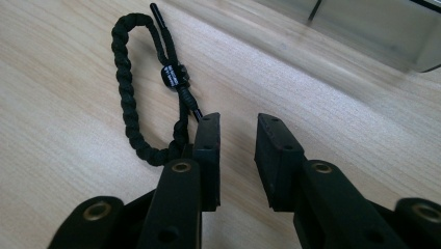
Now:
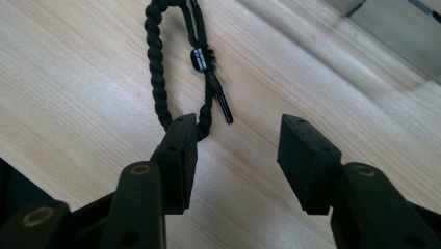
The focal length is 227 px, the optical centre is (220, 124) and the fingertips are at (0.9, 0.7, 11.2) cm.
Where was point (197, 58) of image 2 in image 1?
[167, 75]
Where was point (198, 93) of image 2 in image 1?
[172, 113]
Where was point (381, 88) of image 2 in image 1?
[361, 86]
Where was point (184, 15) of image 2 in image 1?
[152, 35]
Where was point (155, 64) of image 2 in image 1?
[124, 84]
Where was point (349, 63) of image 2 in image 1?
[324, 65]
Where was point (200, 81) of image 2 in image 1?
[174, 100]
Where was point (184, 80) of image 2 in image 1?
[157, 101]
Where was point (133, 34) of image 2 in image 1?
[103, 62]
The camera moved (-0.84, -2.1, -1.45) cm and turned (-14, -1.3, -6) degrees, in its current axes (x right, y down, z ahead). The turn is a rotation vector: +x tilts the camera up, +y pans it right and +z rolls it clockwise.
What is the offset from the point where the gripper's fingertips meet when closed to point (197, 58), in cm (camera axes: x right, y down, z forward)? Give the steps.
In image 1: (167, 75)
Lens distortion: small
With the camera's turn undone = (167, 75) rotated by (14, 1.3, 6) degrees = (177, 7)
Parallax in y = 7 − 58 = -51 px
Pixels from centre = 7 − 124 = -117 px
Depth = (focal length × move down − pixels from centre × move ahead) / parallax = (227 × (-2.1) − (-117) × (-1.45)) / (-51) = (-476.7 − 169.65) / (-51) = -646.35 / (-51) = 12.7 cm
Right of the camera = (x − centre x) × depth / focal length = (197 − 220) × 12.7 / 227 = -1.3 cm
Down from the camera = (y − centre y) × depth / focal length = (58 − 124) × 12.7 / 227 = -3.7 cm
From the fingertips = (right, down, depth) − fingertips = (-1.3, -3.7, 12.7) − (0.9, 0.7, 11.2) = (-2.2, -4.4, 1.5) cm
If I closed now, would that point be between the fingertips? no
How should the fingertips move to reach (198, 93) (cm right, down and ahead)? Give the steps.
In image 1: (172, 113)
Lens distortion: small
With the camera's turn undone = (172, 113) rotated by (14, 1.3, 6) degrees = (180, 51)
Parallax in y = 51 − 93 = -42 px
Pixels from centre = 51 − 124 = -73 px
Depth = (focal length × move down − pixels from centre × move ahead) / parallax = (227 × (-2.1) − (-73) × (-1.45)) / (-42) = (-476.7 − 105.85) / (-42) = -582.55 / (-42) = 13.9 cm
Right of the camera = (x − centre x) × depth / focal length = (198 − 220) × 13.9 / 227 = -1.3 cm
Down from the camera = (y − centre y) × depth / focal length = (93 − 124) × 13.9 / 227 = -1.9 cm
From the fingertips = (right, down, depth) − fingertips = (-1.3, -1.9, 13.9) − (0.9, 0.7, 11.2) = (-2.2, -2.6, 2.7) cm
If I closed now, would that point be between the fingertips? no
